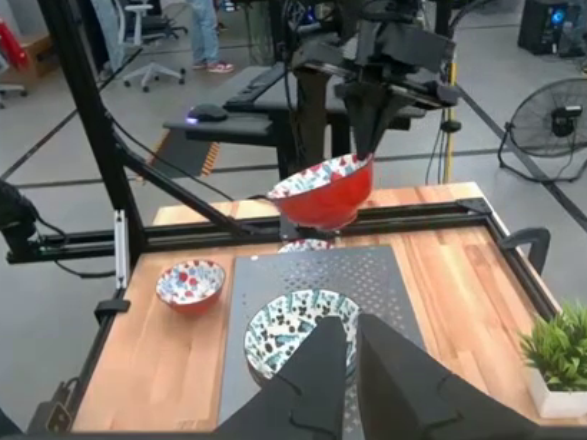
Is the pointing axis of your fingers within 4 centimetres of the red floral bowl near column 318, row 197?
Nope
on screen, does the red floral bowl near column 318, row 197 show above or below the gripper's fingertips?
Above
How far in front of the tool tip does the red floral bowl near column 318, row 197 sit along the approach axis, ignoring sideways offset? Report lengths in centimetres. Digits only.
40.5
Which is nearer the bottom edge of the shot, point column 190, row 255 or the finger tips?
The finger tips
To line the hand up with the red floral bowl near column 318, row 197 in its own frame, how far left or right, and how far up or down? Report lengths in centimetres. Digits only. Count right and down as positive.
0.1, 6.5
